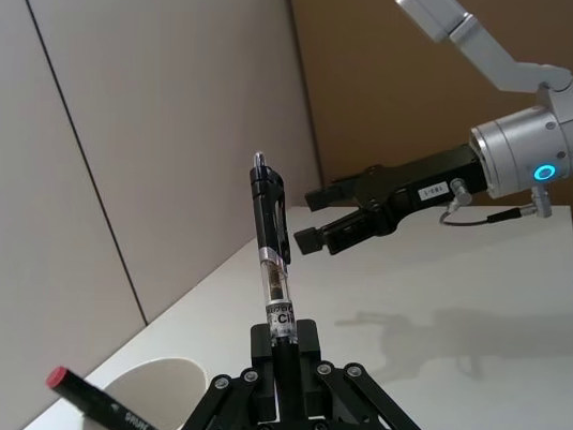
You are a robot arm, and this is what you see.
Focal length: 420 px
Prompt: Tell me the distance between the camera and the spot at pixel (x=362, y=267). No need to be exact.
Response: 0.64 meters

Prompt: Between the spot at pixel (x=204, y=269) and the spot at pixel (x=542, y=391), which is nearer the lens?
Response: the spot at pixel (x=542, y=391)

Prompt: Nearer to camera: the spot at pixel (x=375, y=44), or the spot at pixel (x=41, y=11)?
Response: the spot at pixel (x=41, y=11)

Prompt: I'm trying to figure out if the spot at pixel (x=397, y=13) or the spot at pixel (x=421, y=376) is closer to the camera. Which?
Response: the spot at pixel (x=421, y=376)

